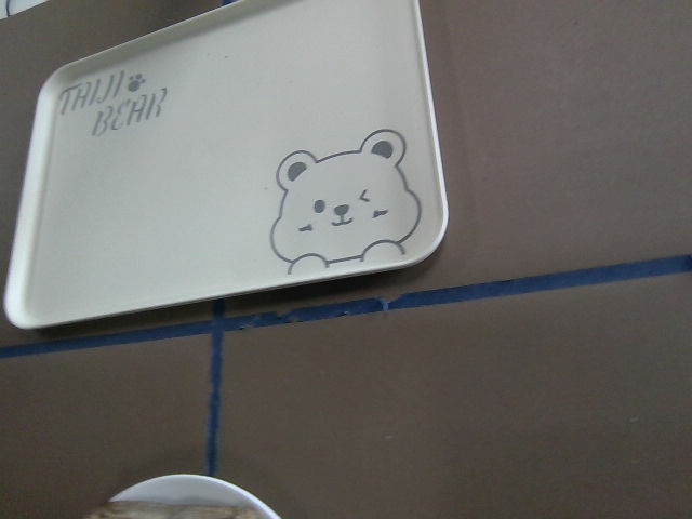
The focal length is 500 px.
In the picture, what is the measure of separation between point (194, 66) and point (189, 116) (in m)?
0.052

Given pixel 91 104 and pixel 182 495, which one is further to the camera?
pixel 91 104

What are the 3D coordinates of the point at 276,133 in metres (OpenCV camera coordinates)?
(-0.056, -0.099, 0.396)

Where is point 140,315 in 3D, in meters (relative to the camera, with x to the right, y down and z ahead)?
(-0.161, 0.045, 0.389)

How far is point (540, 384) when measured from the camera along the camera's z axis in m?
0.287

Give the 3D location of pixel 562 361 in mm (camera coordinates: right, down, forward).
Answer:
(123, 59, 286)

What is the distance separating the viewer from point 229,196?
392 millimetres

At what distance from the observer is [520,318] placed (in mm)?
300

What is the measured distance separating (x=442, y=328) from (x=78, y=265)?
310 millimetres

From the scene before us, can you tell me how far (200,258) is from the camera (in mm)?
384

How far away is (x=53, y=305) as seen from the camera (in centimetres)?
41.8

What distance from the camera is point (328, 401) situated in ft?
1.057

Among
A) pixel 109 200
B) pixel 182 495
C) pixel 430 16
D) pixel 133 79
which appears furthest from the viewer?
pixel 133 79

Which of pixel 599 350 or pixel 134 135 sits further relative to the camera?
pixel 134 135

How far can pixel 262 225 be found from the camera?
375 millimetres

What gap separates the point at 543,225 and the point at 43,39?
0.554 metres

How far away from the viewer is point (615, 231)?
0.297 m

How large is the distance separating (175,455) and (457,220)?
25.1cm

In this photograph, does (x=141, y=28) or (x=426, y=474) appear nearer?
(x=426, y=474)

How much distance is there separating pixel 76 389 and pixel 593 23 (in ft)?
1.521

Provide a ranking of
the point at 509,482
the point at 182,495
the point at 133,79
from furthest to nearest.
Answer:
the point at 133,79 > the point at 182,495 > the point at 509,482

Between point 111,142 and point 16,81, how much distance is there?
0.183 meters

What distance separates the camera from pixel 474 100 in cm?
35.2
